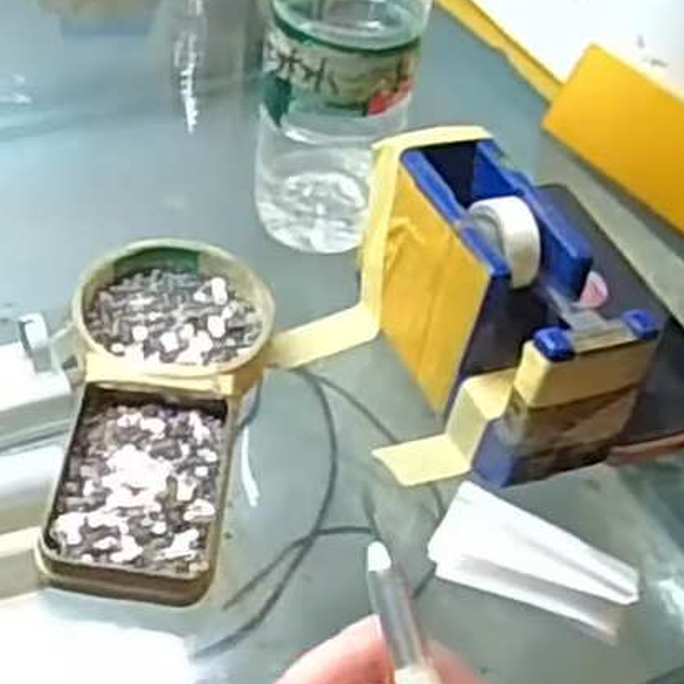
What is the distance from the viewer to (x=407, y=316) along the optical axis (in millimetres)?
476

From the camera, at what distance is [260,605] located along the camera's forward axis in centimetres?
59.4

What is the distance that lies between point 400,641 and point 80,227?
63.1 cm

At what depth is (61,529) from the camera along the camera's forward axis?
387mm

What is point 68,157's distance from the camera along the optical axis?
2.803ft

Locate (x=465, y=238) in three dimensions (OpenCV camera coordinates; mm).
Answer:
(44, -38, 426)

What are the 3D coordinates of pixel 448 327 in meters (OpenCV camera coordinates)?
(0.040, -0.005, 0.448)

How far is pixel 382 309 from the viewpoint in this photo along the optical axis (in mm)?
491

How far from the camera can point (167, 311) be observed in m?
0.477

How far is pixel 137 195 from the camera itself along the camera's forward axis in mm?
831

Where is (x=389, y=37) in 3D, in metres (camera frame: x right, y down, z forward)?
(0.019, -0.132, 0.496)

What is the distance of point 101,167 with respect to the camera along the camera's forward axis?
2.800ft

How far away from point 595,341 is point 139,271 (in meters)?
0.202

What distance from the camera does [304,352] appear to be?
498mm

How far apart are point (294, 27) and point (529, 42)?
275mm
